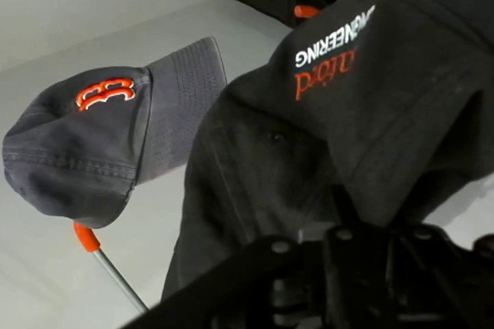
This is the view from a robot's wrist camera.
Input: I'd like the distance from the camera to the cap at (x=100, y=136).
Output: 385 mm.
